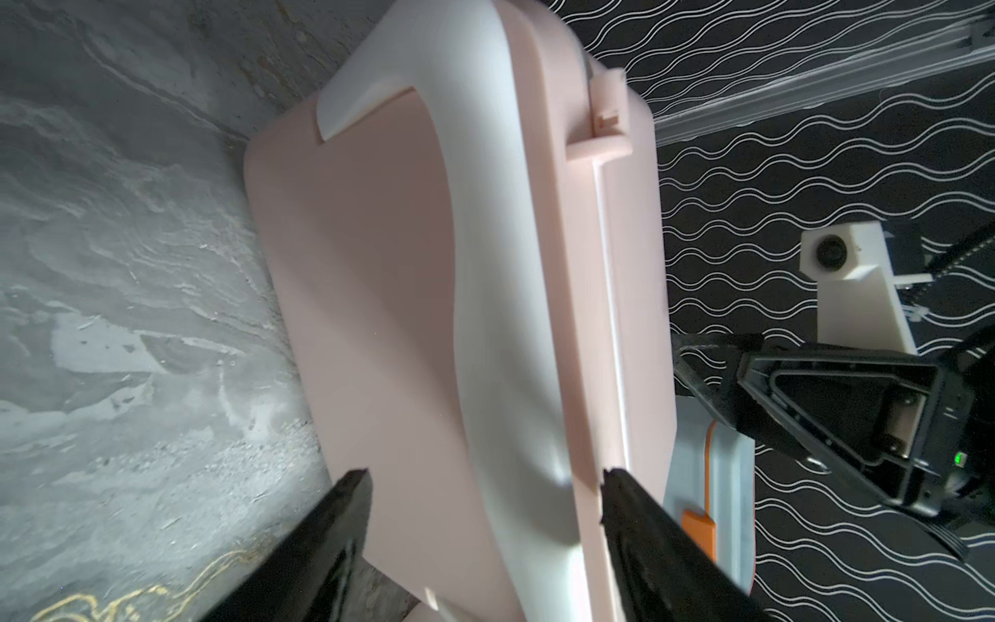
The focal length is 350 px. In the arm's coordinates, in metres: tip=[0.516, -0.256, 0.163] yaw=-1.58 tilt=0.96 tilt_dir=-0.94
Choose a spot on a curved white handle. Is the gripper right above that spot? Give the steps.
Curved white handle: at (484, 269)
Going straight down, the gripper lands at: (490, 492)
Gap right in the picture ≈ -0.010 m
Gap up in the picture ≈ 0.057 m
Picture right, in the arm's axes = (cos(yaw), sin(yaw)) = (cos(-1.58), sin(-1.58)) = (-0.009, -1.000)
Picture up, in the arm's axes = (-sin(yaw), cos(yaw)) = (1.000, -0.009)
Move = gap right · picture right + gap up · picture up = -0.010 · (-0.009, -1.000) + 0.057 · (1.000, -0.009) = (0.057, 0.009) m
Goal = tip + move = (0.516, -0.256) + (0.057, 0.009) = (0.573, -0.247) m
Length of the move = √(0.057² + 0.009²) = 0.058 m
Lined up (within 0.02 m)? 0.058 ≥ 0.02, so no
